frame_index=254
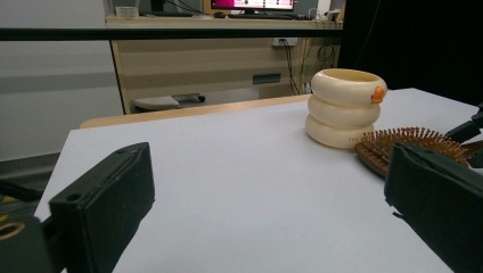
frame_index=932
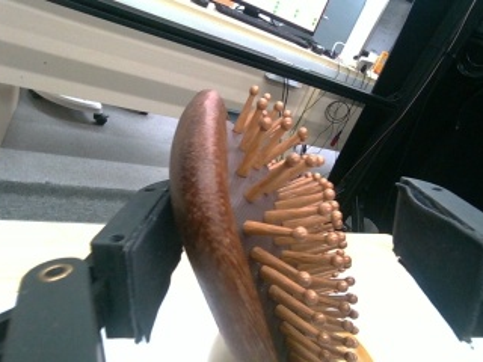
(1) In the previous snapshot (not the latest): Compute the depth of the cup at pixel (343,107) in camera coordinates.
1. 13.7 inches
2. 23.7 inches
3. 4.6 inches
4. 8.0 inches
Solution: 1. 13.7 inches
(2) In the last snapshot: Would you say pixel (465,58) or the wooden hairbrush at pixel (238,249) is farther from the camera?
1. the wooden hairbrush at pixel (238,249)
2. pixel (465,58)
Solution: 2. pixel (465,58)
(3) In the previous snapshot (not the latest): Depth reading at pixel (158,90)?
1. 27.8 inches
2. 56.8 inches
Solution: 2. 56.8 inches
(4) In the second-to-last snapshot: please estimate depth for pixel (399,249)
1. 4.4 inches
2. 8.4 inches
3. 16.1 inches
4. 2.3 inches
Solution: 2. 8.4 inches
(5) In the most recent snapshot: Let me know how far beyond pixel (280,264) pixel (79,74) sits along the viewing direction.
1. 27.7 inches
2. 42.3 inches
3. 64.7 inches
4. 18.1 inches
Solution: 2. 42.3 inches
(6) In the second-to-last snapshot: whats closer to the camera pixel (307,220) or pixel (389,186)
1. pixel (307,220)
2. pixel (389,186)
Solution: 2. pixel (389,186)
